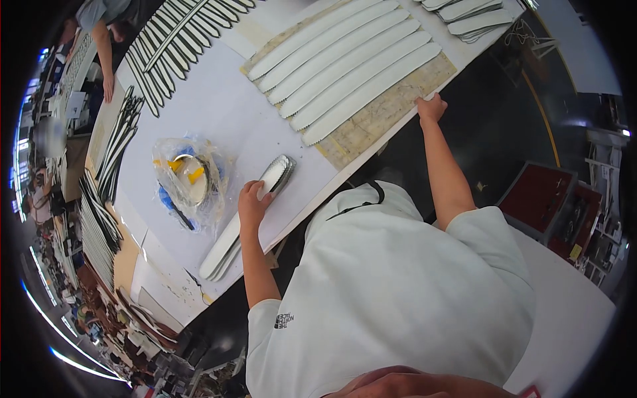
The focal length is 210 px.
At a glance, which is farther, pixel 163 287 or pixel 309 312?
pixel 163 287

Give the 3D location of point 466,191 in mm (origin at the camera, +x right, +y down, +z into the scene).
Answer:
(292, -3, 344)

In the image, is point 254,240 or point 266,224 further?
point 266,224

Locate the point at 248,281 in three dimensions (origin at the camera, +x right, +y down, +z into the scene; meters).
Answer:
(-0.183, 0.216, 0.440)

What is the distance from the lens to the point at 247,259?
45.7cm

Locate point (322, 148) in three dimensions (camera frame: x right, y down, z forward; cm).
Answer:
(-0.3, -12.5, 57.8)

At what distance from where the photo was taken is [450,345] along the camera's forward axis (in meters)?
0.123

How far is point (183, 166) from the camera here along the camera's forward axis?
55.6 cm

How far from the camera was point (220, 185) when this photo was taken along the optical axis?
547mm

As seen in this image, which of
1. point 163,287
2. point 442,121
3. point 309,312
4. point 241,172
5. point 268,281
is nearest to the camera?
point 309,312

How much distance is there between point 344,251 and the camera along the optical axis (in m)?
0.343

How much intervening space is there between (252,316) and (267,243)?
0.296 m

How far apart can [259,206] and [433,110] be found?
527 mm

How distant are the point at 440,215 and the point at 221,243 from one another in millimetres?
665

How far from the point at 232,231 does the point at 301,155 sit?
34.0 centimetres

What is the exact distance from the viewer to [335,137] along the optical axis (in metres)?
0.568

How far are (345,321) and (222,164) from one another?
1.757 ft

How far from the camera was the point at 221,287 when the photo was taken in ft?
2.254

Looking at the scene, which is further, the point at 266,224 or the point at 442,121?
the point at 442,121

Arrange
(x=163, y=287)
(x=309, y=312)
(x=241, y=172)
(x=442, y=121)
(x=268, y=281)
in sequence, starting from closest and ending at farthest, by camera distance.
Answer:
(x=309, y=312)
(x=268, y=281)
(x=241, y=172)
(x=163, y=287)
(x=442, y=121)

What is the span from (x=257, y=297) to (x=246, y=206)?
0.757 feet

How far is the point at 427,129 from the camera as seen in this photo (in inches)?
17.30

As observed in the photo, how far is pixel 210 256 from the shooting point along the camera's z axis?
0.650 m
